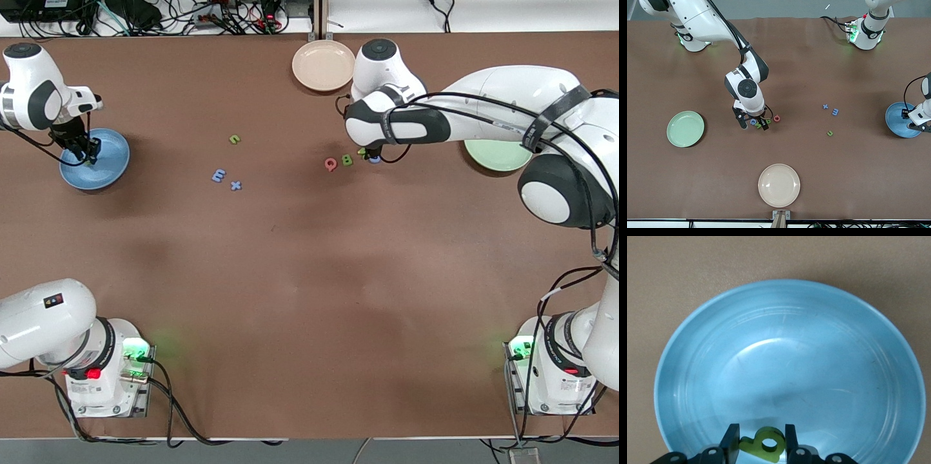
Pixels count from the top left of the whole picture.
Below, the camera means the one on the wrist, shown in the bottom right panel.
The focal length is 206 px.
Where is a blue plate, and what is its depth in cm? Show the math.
Pixel: (698, 331)
Edge pixels: (661, 357), (925, 393)
Apparent size = sqrt((925 - 661)^2 + (393 - 357)^2) = 266 px
Physical size ≈ 18.2 cm
Depth = focal length * physical size / apparent size = 206 * 18.2 / 266 = 14.1 cm
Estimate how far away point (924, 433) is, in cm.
17.5
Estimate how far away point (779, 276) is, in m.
0.147
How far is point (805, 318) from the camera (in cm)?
14.8
